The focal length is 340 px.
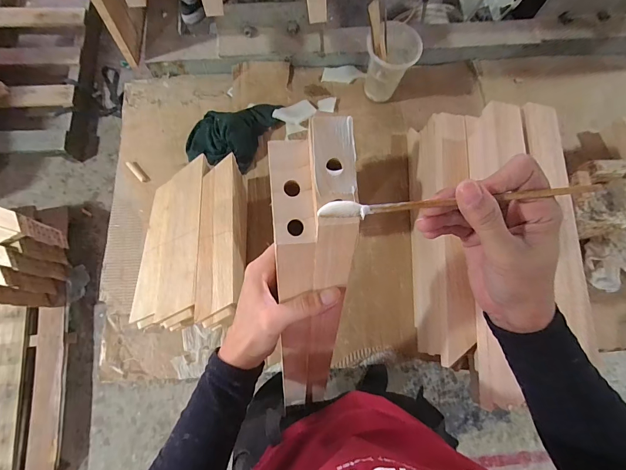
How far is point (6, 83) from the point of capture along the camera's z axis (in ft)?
4.41

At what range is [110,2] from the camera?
2.119 feet

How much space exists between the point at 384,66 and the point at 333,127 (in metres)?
0.57

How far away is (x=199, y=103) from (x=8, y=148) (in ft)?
3.54

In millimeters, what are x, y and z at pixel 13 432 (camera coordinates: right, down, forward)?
(-998, 658, 1126)

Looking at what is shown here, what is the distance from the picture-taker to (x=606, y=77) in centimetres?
82.8

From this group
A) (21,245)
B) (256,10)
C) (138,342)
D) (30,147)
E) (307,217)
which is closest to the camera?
(307,217)

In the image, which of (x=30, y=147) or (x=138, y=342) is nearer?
(x=138, y=342)

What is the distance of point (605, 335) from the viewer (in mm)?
712

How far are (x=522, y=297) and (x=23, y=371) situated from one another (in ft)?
5.13

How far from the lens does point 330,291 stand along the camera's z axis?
0.917ft

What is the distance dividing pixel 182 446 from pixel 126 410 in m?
1.22

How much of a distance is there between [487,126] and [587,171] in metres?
0.26

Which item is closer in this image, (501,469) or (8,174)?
(501,469)

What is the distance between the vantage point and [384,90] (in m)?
0.77

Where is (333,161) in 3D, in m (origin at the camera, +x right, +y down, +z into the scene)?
(0.014, -0.050, 0.232)

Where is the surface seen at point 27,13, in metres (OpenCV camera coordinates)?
(-1.177, -0.913, 1.396)

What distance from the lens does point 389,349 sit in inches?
26.89

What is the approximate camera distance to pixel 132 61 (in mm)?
761

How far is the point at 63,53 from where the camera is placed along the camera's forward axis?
4.756 feet

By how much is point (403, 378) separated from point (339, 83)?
109.5 centimetres

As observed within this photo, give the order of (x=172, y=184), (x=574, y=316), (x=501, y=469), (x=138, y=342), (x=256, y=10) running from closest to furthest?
(x=574, y=316) → (x=172, y=184) → (x=138, y=342) → (x=256, y=10) → (x=501, y=469)

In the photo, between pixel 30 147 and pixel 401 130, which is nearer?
pixel 401 130
